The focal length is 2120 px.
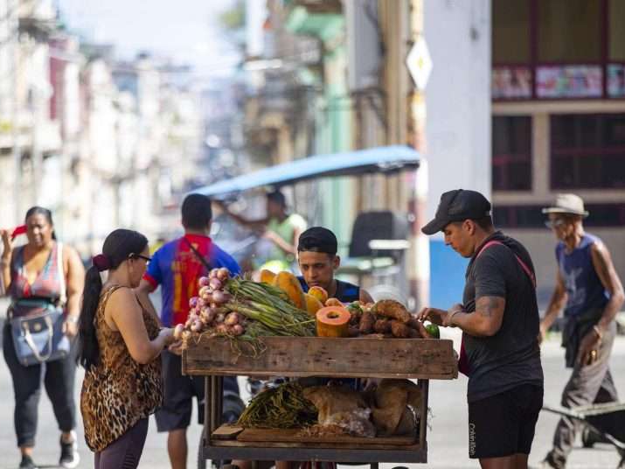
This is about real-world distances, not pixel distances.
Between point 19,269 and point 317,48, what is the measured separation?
5061cm

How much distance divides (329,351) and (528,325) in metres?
1.18

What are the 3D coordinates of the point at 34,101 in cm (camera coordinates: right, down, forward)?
(-916, -439, 7000)

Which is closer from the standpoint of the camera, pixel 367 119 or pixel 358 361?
pixel 358 361

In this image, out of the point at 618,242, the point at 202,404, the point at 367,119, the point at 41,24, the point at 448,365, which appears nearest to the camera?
the point at 448,365

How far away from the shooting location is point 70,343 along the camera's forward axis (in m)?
15.6

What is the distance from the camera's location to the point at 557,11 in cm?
4067

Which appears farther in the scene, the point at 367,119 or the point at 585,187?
the point at 367,119

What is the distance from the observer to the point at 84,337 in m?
10.3

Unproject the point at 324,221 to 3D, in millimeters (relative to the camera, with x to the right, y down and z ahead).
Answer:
(341, -353, 59180)

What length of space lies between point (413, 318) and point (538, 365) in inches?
28.5

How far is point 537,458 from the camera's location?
1531 centimetres

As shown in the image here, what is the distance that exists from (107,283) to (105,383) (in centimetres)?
50

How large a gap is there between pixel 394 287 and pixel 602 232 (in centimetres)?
1093

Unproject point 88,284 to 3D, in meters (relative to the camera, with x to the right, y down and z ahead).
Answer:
(-1.09, 0.24, 10.31)

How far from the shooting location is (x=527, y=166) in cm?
4092

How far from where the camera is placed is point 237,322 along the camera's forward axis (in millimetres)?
8968

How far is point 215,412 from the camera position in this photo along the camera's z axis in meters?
9.52

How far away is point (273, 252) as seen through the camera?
96.1 feet

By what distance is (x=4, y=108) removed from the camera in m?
73.0

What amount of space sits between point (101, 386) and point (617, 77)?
3119 centimetres

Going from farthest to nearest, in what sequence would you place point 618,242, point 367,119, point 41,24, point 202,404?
point 41,24
point 367,119
point 618,242
point 202,404
